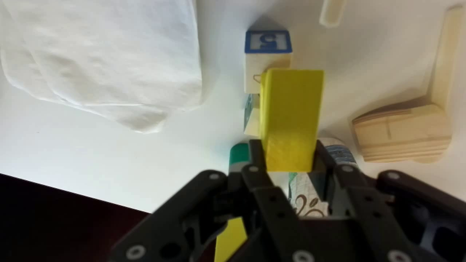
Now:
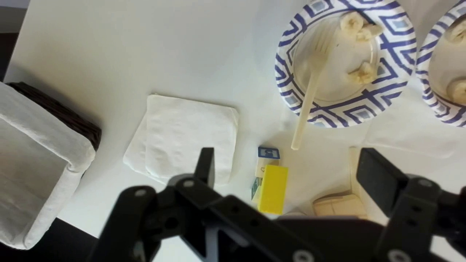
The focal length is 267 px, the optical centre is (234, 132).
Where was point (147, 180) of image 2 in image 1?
[70, 113]
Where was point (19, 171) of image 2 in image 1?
out of view
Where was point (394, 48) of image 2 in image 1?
out of view
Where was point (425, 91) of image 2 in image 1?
out of view
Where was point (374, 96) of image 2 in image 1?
out of view
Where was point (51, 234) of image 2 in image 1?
hidden
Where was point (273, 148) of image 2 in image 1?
[279, 30]
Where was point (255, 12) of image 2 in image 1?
out of view
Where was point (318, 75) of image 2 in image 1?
out of view
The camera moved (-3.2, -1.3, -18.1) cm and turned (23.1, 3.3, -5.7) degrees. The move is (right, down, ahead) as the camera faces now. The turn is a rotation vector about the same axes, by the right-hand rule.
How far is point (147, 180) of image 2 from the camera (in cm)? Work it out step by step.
In image 1: (70, 113)
Lens distortion: small
With the camera's turn undone = (70, 113) rotated by (-23.1, -3.3, 5.7) degrees = (38, 206)
Shift in x = 38 - 147 = -109 px
Pixels from centre = 38 - 234 = -196 px
Depth = (focal length * move right - pixels from centre * move ahead) / shift = (267 * (-3.2) - (-196) * (-18.1)) / (-109) = (-854.4 - 3547.6) / (-109) = -4402 / (-109) = 40.4 cm
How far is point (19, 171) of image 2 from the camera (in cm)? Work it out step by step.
In image 1: out of view, so can't triangulate
Depth ≈ 39.5 cm
